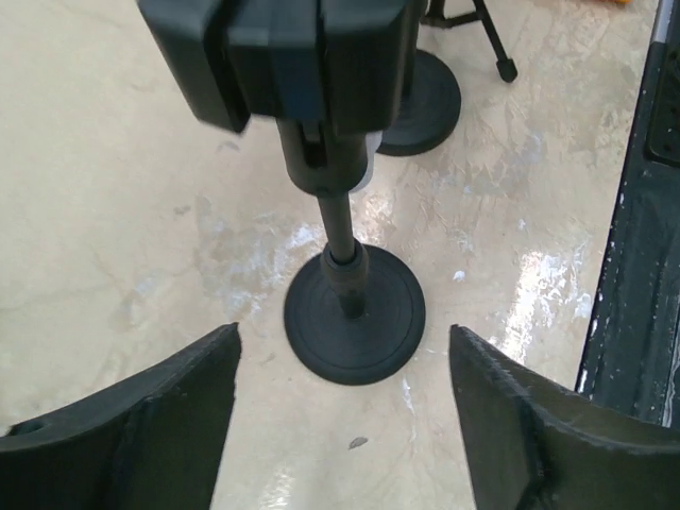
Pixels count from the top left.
Range to point column 163, row 415?
[A] 4.3 centimeters
[B] 8.9 centimeters
B
Tell me how far into the scene point column 343, row 420 sits, measured from the camera.
[A] 51.9 centimeters
[B] 21.9 centimeters
[C] 33.7 centimeters
C
Note to self: check how much farther point column 125, row 98 is from the camera than point column 520, row 380.
[A] 5.3 centimeters
[B] 9.9 centimeters
[C] 18.5 centimeters
[D] 34.6 centimeters
D
What's the depth to point column 353, row 287?
[A] 13.9 centimeters
[B] 24.8 centimeters
[C] 7.8 centimeters
B
Between point column 125, row 98 and point column 608, row 419, how far is it?
[A] 21.5 centimeters
[B] 47.3 centimeters
B
Which is the more distant of point column 608, row 419 and point column 91, row 379?
[A] point column 91, row 379
[B] point column 608, row 419
A
